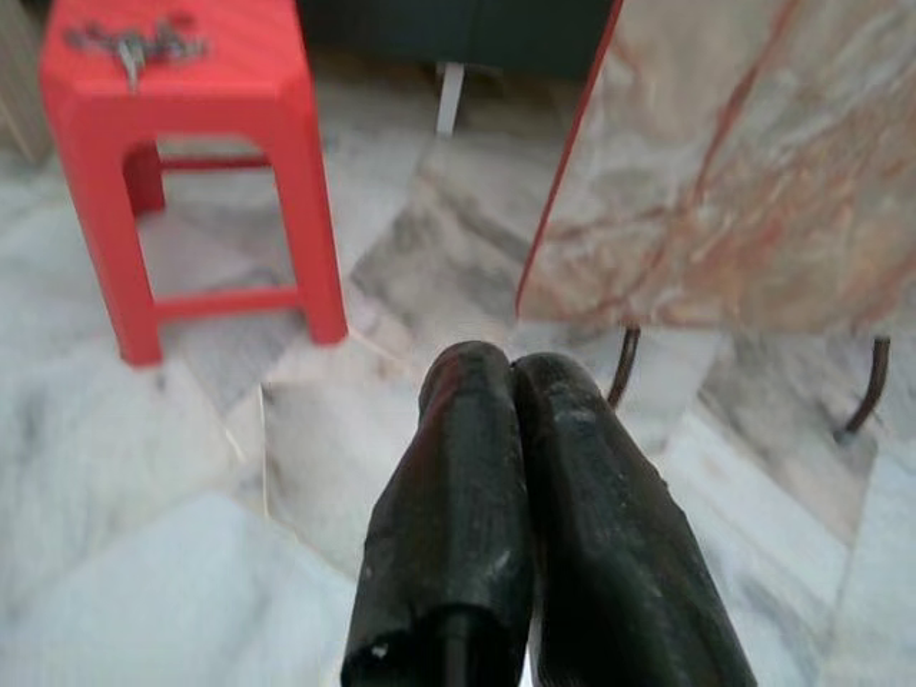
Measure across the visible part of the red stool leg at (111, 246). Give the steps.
Physical span: about 6.0 cm
Edge pixels: (91, 253), (137, 239)
Apparent span = sqrt((137 - 91)^2 + (253 - 239)^2) = 48 px
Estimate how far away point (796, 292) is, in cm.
72.5
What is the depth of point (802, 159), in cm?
55.9
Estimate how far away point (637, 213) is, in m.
0.595
